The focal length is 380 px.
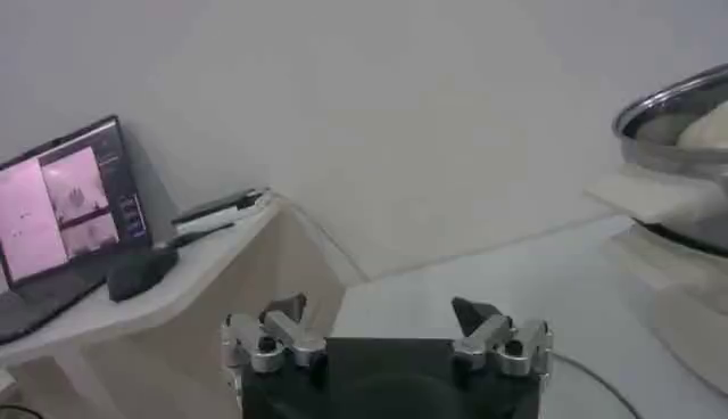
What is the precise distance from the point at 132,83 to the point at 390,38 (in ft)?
1.54

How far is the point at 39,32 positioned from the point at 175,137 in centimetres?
29.8

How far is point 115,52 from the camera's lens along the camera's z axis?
661 mm

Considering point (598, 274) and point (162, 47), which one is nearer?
point (598, 274)

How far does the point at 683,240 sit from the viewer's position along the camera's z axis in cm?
27.1

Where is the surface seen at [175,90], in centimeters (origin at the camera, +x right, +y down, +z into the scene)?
(-33.1, -21.3, 66.5)

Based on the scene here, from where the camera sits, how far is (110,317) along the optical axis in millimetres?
403

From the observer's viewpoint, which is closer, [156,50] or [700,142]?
[700,142]

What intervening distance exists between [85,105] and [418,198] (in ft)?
2.12

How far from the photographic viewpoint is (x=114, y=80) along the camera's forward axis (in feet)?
2.22

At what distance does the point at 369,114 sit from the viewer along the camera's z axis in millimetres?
624

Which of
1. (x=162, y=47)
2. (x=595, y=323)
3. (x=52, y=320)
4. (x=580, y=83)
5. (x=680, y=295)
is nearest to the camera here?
(x=680, y=295)

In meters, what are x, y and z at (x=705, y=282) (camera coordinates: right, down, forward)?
(0.237, 0.050, 0.257)

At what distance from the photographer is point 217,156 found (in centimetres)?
69.2

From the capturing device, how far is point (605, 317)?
42.3 cm

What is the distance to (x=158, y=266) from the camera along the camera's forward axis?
1.569 ft

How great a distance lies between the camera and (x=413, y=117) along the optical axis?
61.4 cm

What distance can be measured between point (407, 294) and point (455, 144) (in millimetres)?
260

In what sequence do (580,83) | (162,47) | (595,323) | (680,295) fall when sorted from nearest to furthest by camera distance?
(680,295) → (595,323) → (580,83) → (162,47)

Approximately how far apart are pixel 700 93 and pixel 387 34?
0.40 metres

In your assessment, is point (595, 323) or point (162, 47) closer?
point (595, 323)

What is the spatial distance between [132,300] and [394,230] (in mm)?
415

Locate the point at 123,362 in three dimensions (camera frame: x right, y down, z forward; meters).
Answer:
(-0.583, 0.373, 0.911)
